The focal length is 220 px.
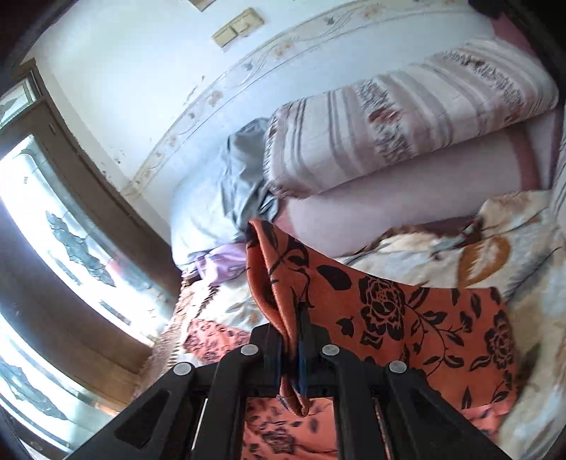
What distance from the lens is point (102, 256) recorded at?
83.2 centimetres

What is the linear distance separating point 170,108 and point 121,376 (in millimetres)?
1237

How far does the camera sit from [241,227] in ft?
2.05

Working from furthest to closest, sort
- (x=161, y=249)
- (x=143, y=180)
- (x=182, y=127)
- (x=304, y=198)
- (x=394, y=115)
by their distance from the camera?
(x=161, y=249) → (x=143, y=180) → (x=182, y=127) → (x=304, y=198) → (x=394, y=115)

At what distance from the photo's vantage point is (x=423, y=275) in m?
0.36

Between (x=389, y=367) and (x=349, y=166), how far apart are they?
0.38m

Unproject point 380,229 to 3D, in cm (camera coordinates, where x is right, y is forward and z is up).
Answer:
(22.0, 47.8, 4.6)

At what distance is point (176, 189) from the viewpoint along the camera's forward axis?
0.92 meters

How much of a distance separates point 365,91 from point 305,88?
0.28 metres

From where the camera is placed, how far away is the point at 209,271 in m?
0.67

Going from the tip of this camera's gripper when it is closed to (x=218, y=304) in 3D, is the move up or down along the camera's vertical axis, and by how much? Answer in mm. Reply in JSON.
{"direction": "down", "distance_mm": 141}

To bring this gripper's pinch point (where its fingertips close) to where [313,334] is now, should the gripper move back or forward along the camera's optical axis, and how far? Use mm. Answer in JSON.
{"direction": "back", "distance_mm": 46}

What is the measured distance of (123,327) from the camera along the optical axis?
837mm

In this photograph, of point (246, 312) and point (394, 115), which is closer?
point (394, 115)

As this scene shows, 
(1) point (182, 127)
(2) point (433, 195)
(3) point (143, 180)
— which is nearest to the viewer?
(2) point (433, 195)

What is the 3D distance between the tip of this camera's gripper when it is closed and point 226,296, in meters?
0.58

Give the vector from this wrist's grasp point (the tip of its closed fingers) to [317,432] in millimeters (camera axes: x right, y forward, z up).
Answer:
(49, 133, -269)

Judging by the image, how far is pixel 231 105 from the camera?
2.047 ft

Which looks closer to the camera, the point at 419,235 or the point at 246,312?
the point at 419,235

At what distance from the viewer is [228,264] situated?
2.087 feet

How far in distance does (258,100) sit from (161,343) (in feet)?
3.13

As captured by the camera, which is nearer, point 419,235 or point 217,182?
point 419,235

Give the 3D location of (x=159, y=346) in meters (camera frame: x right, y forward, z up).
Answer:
(-0.500, 0.679, -0.383)

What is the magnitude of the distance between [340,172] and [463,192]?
28.8 centimetres

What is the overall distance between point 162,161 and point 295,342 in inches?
42.66

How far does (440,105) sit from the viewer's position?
0.749 ft

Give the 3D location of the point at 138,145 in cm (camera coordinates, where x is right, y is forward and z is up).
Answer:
(-73.5, 80.1, 51.4)
